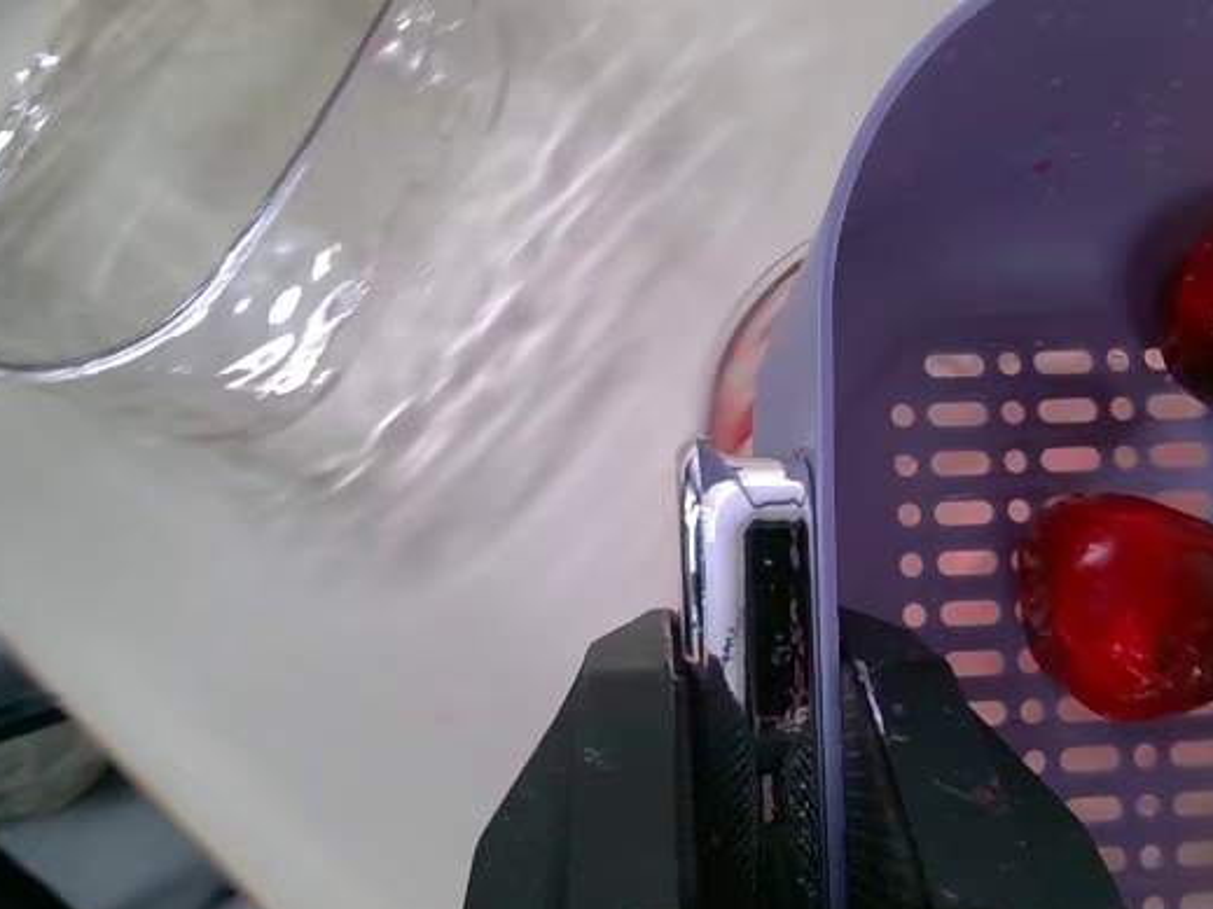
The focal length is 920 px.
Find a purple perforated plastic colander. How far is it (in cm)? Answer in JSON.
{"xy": [964, 372], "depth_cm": 14.5}
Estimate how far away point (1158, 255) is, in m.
0.138
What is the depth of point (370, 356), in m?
0.237
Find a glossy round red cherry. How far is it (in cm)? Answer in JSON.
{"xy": [1144, 601], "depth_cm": 12.5}
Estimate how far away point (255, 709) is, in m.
0.230
